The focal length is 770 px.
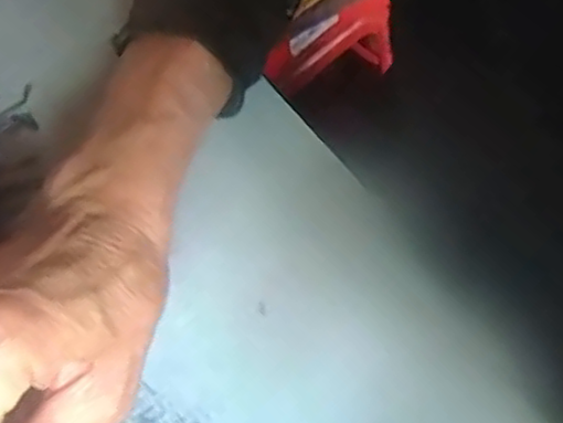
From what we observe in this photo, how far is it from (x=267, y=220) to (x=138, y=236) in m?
0.077

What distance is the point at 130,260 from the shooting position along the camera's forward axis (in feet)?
0.846

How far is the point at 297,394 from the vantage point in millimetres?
298

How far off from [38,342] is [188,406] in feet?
0.284

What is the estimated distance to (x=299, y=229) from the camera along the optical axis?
0.328 m

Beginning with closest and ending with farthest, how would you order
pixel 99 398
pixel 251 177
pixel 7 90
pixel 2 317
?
pixel 2 317 → pixel 99 398 → pixel 251 177 → pixel 7 90

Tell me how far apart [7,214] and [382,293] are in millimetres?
165

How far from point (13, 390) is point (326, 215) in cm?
15.1

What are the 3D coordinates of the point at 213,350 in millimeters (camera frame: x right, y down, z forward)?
(-26, 53, 305)

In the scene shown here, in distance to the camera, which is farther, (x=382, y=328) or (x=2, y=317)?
(x=382, y=328)

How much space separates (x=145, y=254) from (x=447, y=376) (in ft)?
0.397

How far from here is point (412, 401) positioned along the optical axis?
292 mm

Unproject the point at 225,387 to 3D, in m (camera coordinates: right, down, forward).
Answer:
(-0.021, 0.066, 0.299)

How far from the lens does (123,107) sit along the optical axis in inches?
11.70

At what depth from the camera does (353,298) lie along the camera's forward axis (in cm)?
31.4

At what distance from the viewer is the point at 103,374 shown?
0.250 meters

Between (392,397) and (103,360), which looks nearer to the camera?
(103,360)

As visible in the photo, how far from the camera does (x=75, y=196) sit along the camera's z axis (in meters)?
0.277

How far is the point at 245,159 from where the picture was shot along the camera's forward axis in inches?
13.38

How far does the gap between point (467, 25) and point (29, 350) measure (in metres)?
0.227

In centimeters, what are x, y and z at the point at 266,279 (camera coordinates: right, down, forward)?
(-0.6, 2.7, 31.7)

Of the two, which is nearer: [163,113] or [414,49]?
[163,113]

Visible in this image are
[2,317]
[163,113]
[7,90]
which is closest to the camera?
[2,317]
